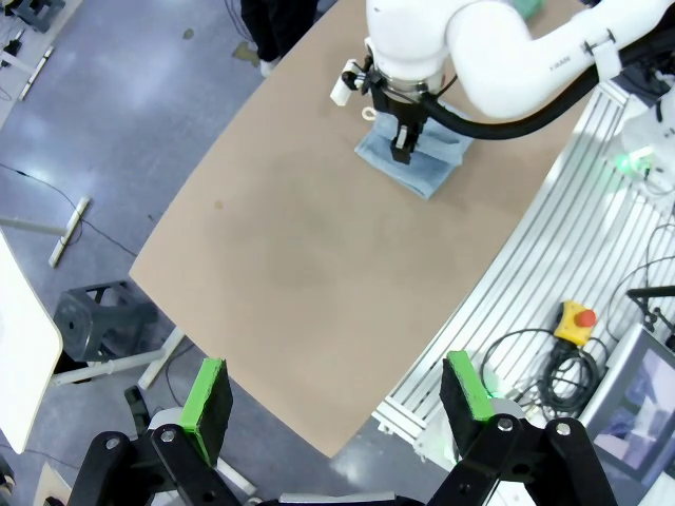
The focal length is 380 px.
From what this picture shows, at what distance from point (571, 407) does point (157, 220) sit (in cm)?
188.0

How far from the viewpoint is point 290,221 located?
73.4 cm

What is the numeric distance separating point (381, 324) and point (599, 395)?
1.742 feet

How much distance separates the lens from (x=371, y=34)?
0.372 m

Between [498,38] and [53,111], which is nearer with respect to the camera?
[498,38]

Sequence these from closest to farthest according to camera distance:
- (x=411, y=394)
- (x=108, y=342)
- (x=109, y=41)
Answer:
1. (x=411, y=394)
2. (x=108, y=342)
3. (x=109, y=41)

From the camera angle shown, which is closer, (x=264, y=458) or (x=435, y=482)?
(x=435, y=482)

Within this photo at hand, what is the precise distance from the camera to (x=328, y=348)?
0.702 m

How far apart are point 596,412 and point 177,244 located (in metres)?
0.994

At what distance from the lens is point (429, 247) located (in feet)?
2.244

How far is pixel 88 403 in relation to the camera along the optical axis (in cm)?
181.2

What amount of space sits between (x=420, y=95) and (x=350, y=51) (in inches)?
15.39

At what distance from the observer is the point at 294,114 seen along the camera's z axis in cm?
75.1

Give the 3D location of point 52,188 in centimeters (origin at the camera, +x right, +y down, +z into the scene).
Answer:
(-185.2, -46.3, 197.5)

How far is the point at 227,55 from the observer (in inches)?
70.94

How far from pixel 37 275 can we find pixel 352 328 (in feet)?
7.674

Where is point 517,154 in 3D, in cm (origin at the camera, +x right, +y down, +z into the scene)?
(34.9, -20.3, 66.6)

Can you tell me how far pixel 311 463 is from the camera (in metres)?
1.582

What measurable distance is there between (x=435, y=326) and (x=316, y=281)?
9.18 inches

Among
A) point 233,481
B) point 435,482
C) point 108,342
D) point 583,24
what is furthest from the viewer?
point 108,342

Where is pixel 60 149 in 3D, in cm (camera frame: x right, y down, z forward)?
(-182.3, -72.7, 198.7)

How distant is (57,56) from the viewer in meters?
2.109

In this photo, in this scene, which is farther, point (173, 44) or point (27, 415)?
point (173, 44)
